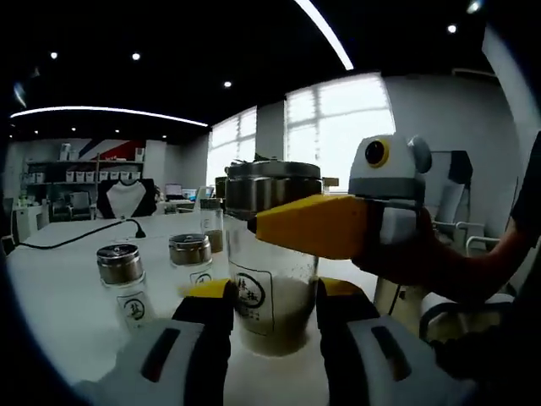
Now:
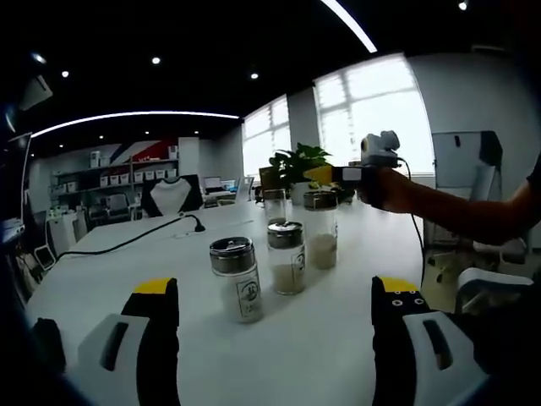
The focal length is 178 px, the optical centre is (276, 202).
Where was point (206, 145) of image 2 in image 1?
[172, 151]
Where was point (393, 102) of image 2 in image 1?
[362, 121]
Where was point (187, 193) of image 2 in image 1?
[141, 197]
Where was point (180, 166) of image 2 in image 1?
[144, 169]
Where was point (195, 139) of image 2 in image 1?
[163, 143]
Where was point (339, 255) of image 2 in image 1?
hidden
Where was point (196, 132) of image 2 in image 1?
[164, 136]
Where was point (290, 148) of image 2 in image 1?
[252, 160]
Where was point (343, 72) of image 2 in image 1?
[316, 88]
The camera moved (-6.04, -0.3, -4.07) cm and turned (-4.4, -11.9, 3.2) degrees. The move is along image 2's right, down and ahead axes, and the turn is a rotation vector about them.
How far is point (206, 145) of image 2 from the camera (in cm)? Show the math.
In image 1: (172, 151)
Lens distortion: too large to triangulate
Depth ≈ 506.6 cm
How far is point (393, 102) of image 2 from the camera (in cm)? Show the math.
In image 1: (362, 121)
Lens distortion: too large to triangulate
Depth ≈ 169.8 cm
